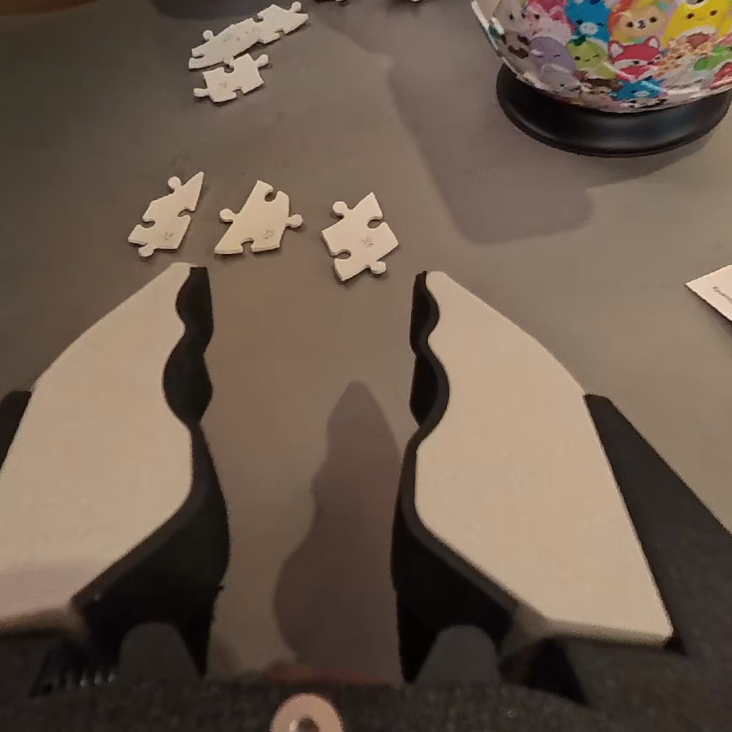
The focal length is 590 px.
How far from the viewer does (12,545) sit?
0.066m

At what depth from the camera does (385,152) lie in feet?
0.825

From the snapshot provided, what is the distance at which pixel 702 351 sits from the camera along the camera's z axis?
7.64 inches

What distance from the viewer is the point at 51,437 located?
0.080m

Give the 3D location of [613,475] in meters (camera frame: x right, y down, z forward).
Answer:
(0.032, 0.014, 0.083)

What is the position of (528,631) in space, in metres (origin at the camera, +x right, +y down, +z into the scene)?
(0.016, 0.027, 0.066)

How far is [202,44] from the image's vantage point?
0.303 metres

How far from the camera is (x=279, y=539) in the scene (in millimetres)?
176

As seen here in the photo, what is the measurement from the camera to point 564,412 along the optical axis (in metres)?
0.092

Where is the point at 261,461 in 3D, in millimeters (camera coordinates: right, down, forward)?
(-34, 30, 188)

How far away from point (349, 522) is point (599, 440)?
103mm

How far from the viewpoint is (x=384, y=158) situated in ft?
0.819

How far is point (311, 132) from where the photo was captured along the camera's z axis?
0.263 m
